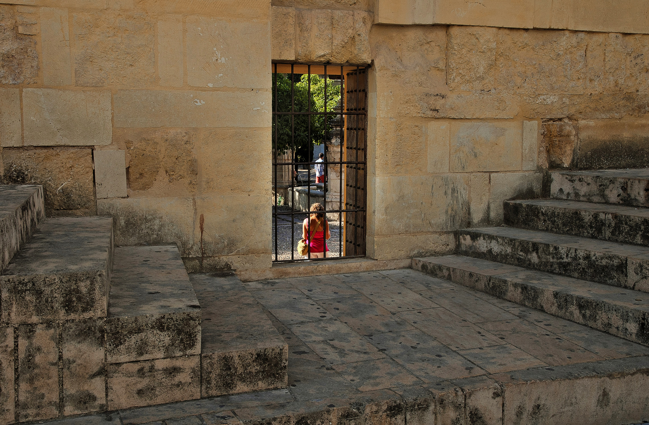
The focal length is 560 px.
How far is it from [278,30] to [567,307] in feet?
10.0

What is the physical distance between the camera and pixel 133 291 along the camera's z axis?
117 inches

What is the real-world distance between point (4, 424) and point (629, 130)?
5944mm

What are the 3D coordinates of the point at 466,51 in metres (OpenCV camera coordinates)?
(1.29, -1.46, 5.13)

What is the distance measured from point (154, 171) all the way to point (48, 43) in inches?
45.7

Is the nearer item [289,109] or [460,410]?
[460,410]

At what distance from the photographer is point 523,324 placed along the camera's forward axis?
12.1 ft

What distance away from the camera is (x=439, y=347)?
131 inches

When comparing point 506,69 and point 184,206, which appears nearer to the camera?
point 184,206

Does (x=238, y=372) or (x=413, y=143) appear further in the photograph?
(x=413, y=143)

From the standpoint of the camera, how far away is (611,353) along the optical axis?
10.6 feet

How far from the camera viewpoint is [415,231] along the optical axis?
5.21 m

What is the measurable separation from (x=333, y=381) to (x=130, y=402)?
963mm

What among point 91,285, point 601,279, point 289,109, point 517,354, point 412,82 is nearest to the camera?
point 91,285

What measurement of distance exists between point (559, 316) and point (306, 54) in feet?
9.32

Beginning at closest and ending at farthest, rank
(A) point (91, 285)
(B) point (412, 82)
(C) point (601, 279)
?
1. (A) point (91, 285)
2. (C) point (601, 279)
3. (B) point (412, 82)

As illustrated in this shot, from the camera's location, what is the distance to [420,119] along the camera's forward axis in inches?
200

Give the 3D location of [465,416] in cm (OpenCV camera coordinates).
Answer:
(69, 100, 278)

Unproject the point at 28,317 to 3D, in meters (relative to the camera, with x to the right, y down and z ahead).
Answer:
(-1.27, 0.45, 2.42)

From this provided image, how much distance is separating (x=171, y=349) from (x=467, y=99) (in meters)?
3.69

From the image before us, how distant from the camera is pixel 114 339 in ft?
8.29

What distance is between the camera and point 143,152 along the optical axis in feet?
14.2

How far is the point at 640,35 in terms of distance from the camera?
5.70 meters
